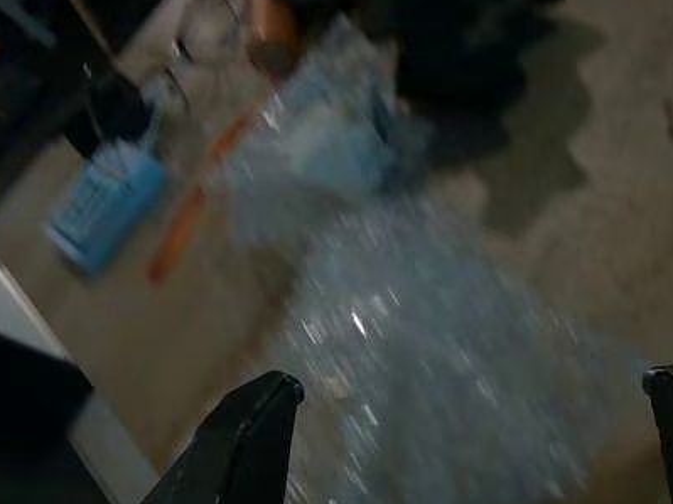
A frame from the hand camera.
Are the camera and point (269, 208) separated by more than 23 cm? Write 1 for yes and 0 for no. 1
